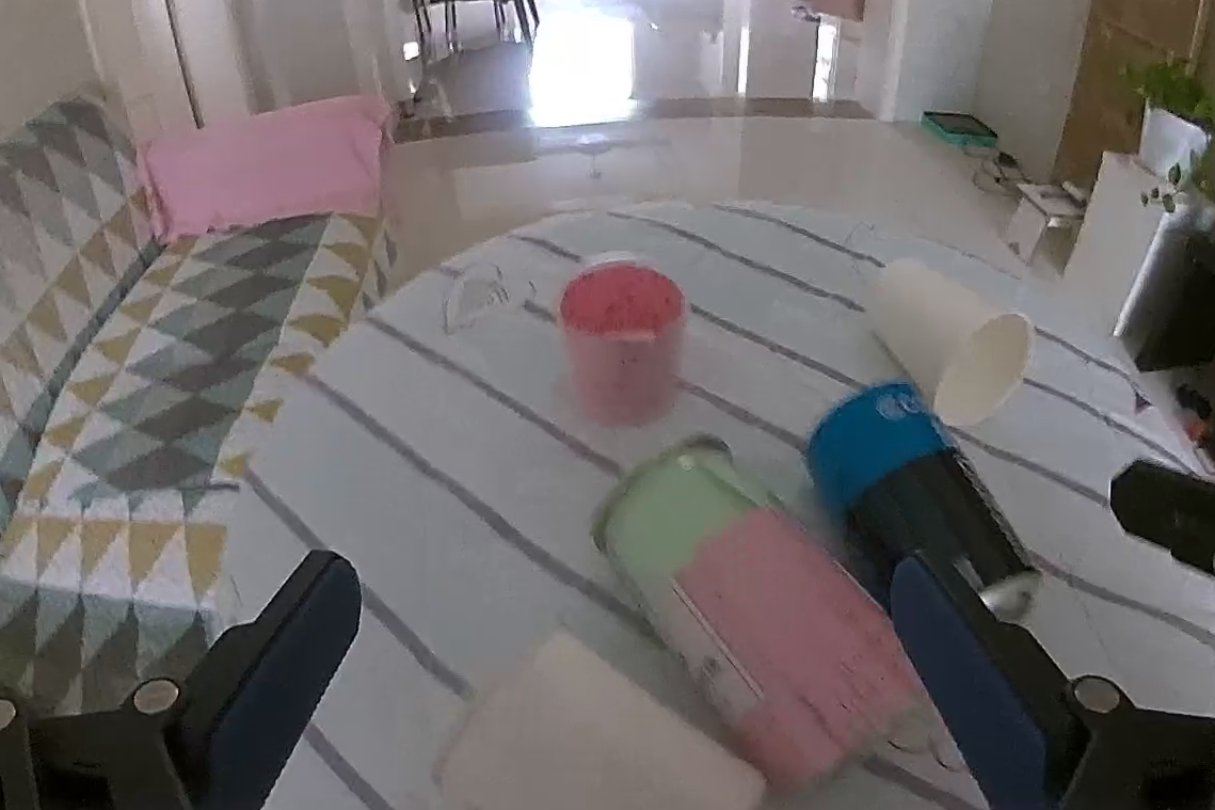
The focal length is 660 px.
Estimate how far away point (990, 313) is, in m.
0.291
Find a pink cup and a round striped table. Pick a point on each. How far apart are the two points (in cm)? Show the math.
Pink cup: pixel (621, 343), depth ≈ 28.6 cm
Round striped table: pixel (442, 496), depth ≈ 29.8 cm
Offset in the image plane ≈ 11.0 cm
Depth offset = 29.8 − 28.6 = 1.2 cm
Distance = √(offset in the image plane² + depth offset²) = √(11.0² + 1.2²) = 11.1 cm
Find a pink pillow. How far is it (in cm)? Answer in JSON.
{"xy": [262, 178], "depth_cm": 118.8}
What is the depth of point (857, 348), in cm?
37.2
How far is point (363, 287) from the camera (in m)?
1.141
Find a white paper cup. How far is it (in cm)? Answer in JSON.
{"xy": [948, 337], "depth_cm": 29.6}
